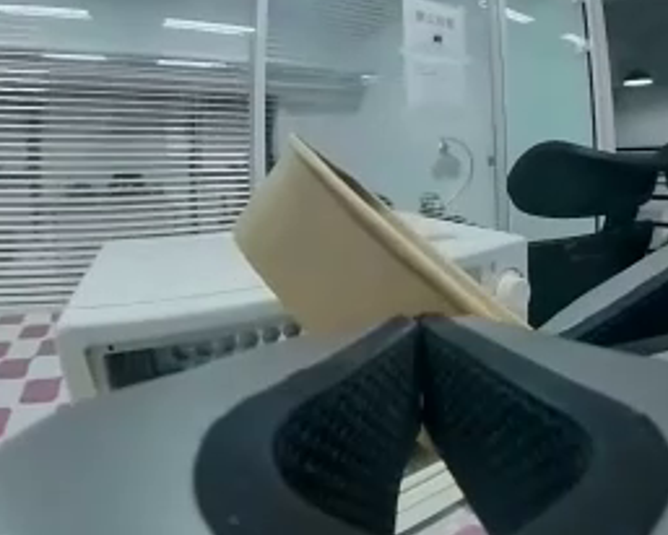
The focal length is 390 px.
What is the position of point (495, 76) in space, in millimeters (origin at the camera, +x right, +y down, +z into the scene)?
(667, -762, 1392)

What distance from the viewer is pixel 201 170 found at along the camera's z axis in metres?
1.04

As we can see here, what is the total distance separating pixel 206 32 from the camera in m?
0.93

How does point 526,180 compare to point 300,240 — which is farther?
point 526,180

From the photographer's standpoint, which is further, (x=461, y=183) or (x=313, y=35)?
(x=461, y=183)

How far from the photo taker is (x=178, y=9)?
0.88 metres

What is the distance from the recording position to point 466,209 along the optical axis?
1481 mm

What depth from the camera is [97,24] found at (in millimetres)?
816

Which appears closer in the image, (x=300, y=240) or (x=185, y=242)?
(x=300, y=240)

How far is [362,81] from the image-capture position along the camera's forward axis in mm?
1149

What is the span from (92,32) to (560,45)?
81.51 inches

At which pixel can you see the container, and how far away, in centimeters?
[352, 237], 13.0 centimeters

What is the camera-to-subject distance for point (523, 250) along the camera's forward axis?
39.5 centimetres

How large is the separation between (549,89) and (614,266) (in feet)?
4.70

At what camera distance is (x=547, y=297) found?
2.180 feet

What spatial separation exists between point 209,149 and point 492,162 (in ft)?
3.62

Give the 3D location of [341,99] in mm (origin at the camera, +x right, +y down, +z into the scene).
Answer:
(13, -507, 1136)

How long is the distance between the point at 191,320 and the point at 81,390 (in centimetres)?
8.7
